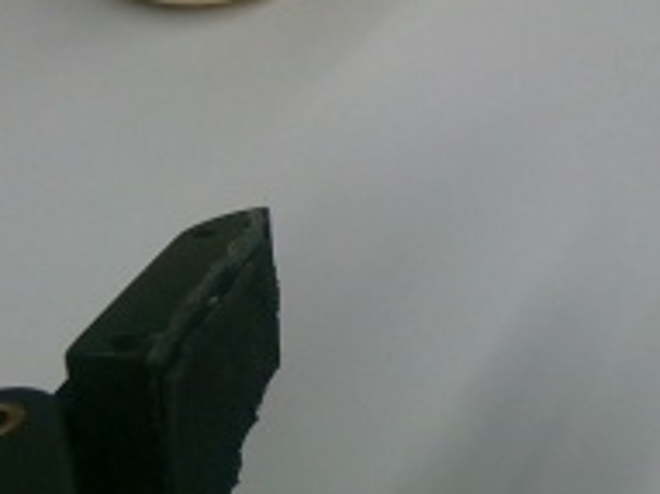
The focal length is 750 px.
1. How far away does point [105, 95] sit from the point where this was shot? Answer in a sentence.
The distance from the camera to point [105, 95] comes out to 25 cm.
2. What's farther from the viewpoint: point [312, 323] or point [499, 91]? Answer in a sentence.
Out of point [312, 323] and point [499, 91], the one further from the camera is point [499, 91].
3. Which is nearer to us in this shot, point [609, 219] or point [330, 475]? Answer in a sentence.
From the camera's viewpoint, the closer of point [609, 219] and point [330, 475] is point [330, 475].
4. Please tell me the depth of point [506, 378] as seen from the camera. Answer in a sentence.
The camera is separated from point [506, 378] by 19 cm.
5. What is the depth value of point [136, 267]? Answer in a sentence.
The camera sees point [136, 267] at a depth of 21 cm.
